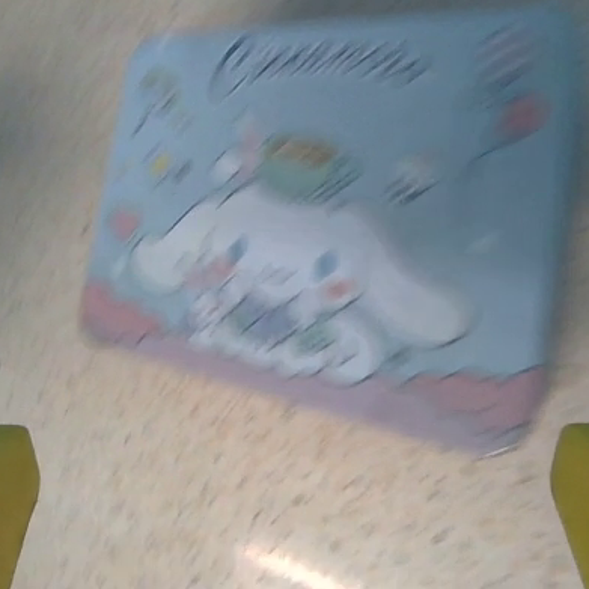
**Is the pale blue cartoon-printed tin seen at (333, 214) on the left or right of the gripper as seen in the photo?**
I'd say right.

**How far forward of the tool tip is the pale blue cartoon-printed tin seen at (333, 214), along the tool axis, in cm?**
Something like 10.6 centimeters.

